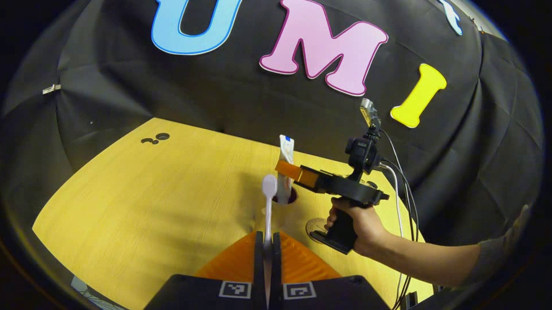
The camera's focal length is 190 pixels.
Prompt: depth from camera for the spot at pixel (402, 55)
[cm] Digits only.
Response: 43.2

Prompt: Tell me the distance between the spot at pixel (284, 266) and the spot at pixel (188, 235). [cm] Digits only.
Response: 31.3

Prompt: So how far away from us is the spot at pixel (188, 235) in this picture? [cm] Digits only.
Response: 31.3

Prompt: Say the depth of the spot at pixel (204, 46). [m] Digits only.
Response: 0.438

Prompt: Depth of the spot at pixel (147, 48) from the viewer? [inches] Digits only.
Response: 16.1

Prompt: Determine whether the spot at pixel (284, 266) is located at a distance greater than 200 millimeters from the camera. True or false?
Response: False

